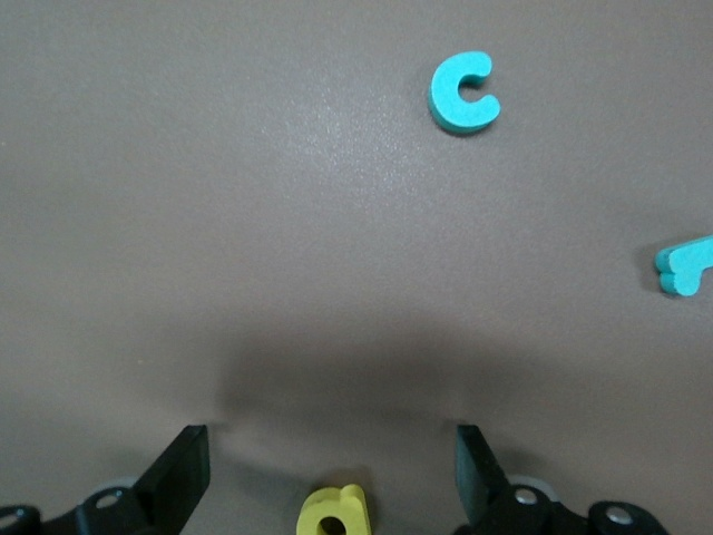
How far is the surface at 449,351 to the surface at 207,467? Use mm. -> 93
How much distance lies between the surface at 79,485 and the surface at 114,165, point to point? Use mm. -> 118
What distance is the surface at 416,226 from the camera at? Use mm. -> 151
Give the 3D distance separating the surface at 619,370 and the surface at 416,226. Use mm. -> 88
Quick one: depth of the surface at 449,351? Use mm. -> 152
How far does the surface at 619,370 lie from the point of view of this shot? Use mm. -> 150
